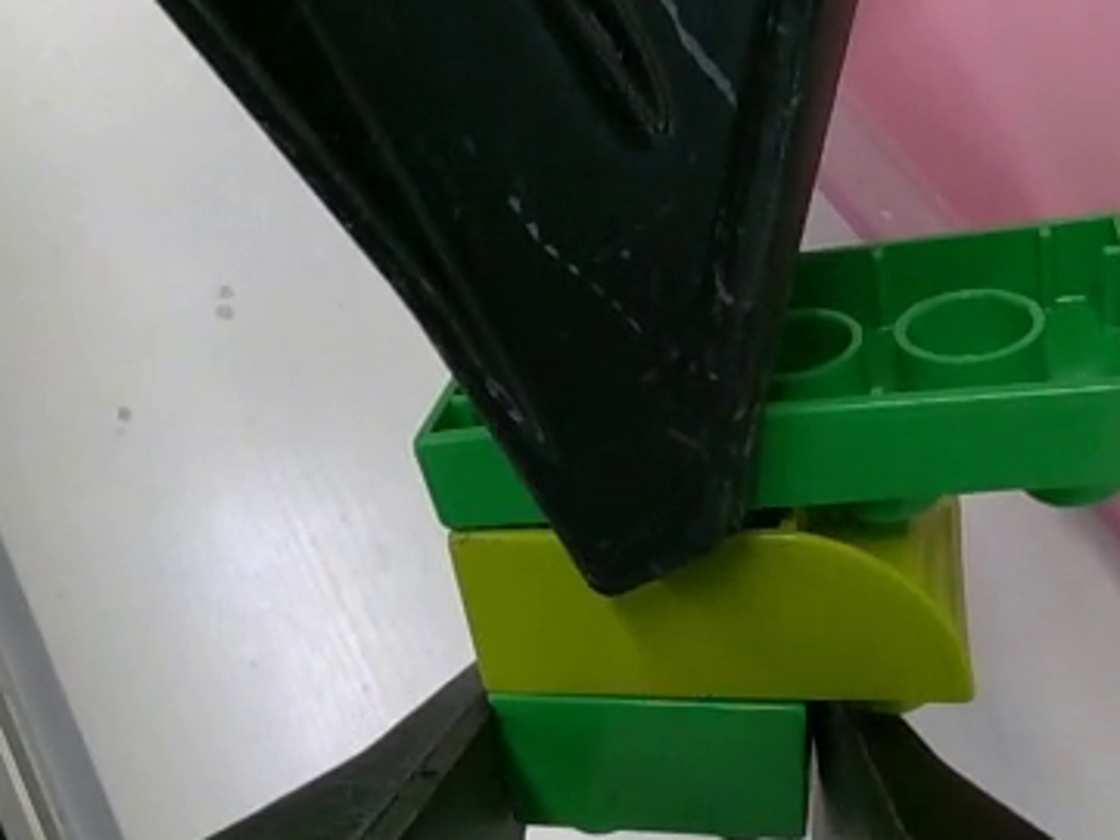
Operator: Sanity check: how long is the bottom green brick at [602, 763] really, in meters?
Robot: ~0.030 meters.
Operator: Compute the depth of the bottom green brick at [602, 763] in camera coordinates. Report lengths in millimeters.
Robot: ~123 millimeters.
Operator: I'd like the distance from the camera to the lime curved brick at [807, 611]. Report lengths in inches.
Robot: ~4.3 inches.
